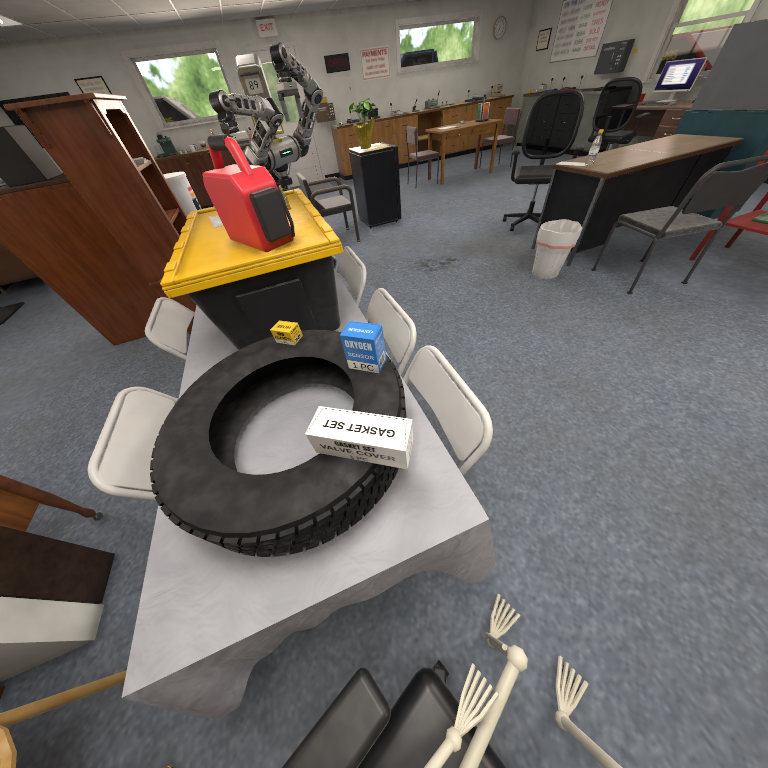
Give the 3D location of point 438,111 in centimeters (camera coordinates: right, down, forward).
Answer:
(120.7, -603.3, 600.8)

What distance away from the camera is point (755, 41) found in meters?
2.17

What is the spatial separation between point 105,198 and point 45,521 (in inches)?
75.09

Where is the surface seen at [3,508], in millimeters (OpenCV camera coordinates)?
(-1512, 495, 1079)

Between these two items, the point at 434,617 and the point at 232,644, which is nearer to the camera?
the point at 232,644

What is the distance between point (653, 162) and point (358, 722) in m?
3.65

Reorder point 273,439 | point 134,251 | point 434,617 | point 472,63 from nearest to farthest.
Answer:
point 273,439, point 434,617, point 134,251, point 472,63

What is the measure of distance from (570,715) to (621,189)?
130.81 inches

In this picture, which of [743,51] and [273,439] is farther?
[743,51]

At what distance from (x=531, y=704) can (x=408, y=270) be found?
3072 millimetres

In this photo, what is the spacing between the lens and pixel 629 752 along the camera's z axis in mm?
794

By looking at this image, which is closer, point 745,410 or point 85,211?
point 745,410

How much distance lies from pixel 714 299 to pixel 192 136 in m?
8.04

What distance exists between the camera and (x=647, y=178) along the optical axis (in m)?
2.29

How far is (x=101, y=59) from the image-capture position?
4.30 meters

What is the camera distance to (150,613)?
0.57 m

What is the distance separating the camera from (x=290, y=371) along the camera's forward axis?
0.98 metres

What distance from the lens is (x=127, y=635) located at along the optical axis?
109.7cm

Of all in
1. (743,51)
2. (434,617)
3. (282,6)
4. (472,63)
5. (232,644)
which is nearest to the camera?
(232,644)

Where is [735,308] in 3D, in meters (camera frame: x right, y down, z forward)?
(2.597, -0.558, 2.006)

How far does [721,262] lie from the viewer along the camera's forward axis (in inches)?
95.36

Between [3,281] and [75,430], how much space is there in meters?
3.65

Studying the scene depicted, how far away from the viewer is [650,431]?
144.1cm
